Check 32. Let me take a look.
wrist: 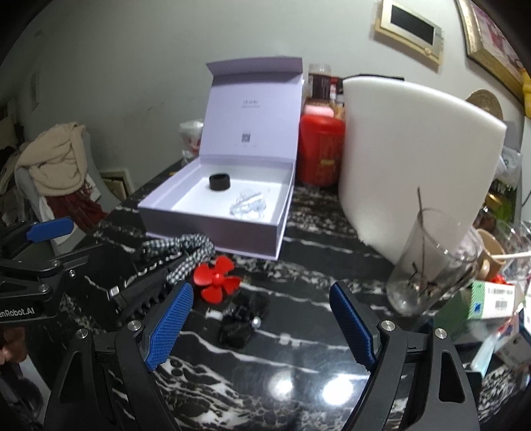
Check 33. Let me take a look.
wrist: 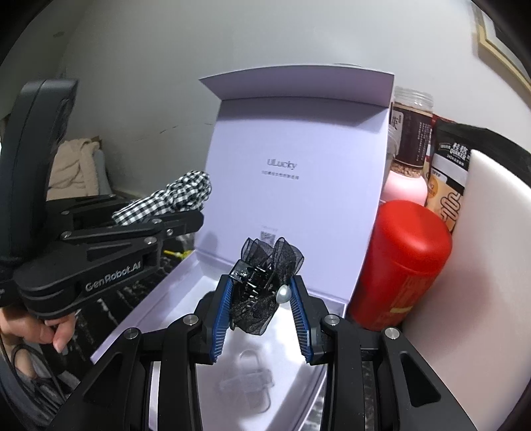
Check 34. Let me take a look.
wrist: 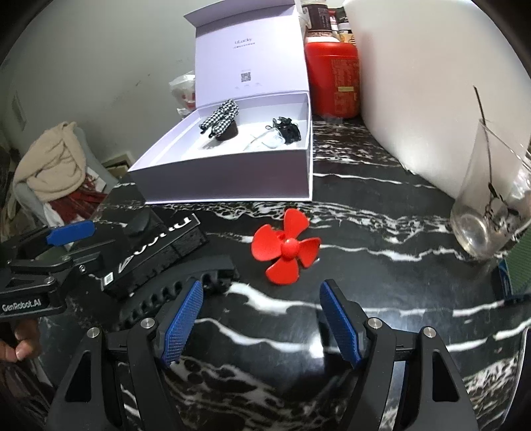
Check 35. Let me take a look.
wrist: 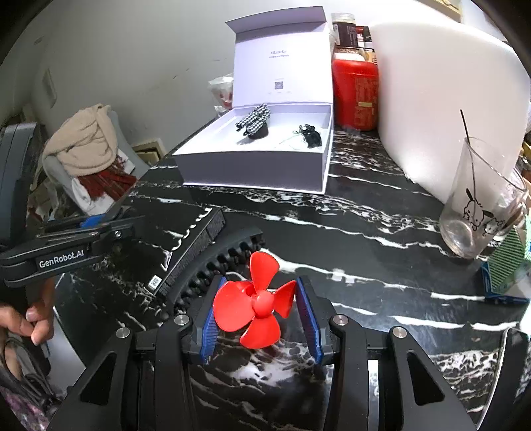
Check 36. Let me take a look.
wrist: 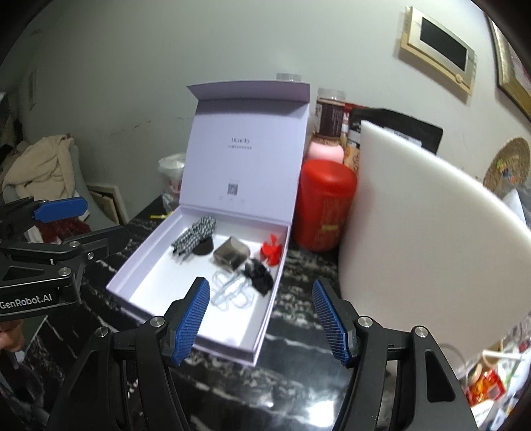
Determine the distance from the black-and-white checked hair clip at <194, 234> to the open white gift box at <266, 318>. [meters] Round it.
about 0.19m

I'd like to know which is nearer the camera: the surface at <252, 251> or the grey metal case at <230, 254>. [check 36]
the grey metal case at <230, 254>

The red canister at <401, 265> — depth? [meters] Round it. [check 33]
about 0.15m

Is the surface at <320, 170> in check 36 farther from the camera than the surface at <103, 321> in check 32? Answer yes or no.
yes

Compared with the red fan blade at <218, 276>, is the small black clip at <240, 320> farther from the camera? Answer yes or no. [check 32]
no

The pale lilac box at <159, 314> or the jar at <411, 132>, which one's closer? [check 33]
the jar

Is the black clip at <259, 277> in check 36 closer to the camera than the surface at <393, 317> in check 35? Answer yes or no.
no

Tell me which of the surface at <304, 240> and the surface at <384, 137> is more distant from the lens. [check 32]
the surface at <304, 240>

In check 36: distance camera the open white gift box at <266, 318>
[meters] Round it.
about 0.21m

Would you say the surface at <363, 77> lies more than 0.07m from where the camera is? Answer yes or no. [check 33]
yes

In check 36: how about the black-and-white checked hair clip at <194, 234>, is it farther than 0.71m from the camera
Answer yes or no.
no

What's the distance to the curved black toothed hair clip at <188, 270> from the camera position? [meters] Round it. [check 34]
about 0.15m

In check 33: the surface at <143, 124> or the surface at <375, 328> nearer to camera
the surface at <375, 328>

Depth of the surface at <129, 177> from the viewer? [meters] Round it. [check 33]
about 0.79m

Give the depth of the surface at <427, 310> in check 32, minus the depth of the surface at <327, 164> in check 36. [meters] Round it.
-0.14m

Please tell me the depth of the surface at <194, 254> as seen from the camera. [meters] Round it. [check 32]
about 0.24m

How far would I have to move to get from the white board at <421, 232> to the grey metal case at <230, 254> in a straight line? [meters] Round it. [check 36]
about 0.27m

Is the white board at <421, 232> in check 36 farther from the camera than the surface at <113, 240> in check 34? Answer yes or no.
yes

